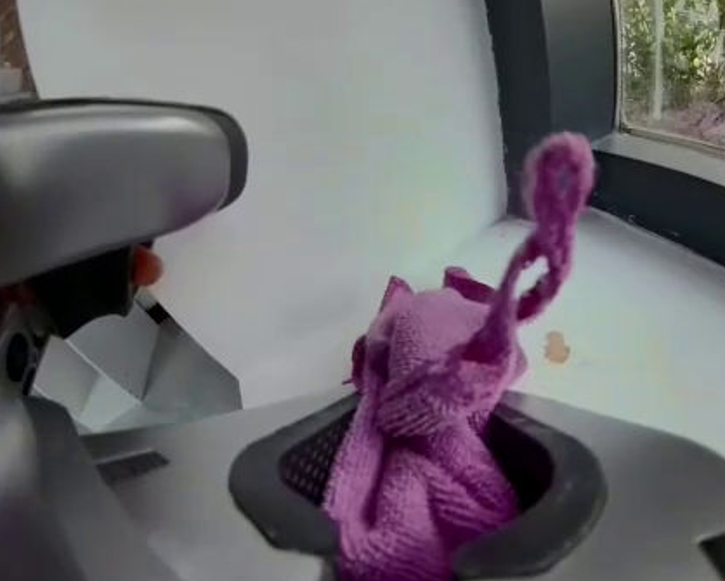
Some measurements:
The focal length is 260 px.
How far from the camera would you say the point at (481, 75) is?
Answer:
12 centimetres.
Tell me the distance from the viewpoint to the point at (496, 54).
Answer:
11 centimetres.
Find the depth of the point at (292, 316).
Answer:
17 centimetres.
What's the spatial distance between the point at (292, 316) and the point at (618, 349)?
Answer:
19 centimetres.
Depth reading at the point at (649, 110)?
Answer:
11 centimetres.
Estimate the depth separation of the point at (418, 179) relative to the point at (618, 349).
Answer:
6 centimetres.
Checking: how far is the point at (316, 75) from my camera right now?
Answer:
10 centimetres.
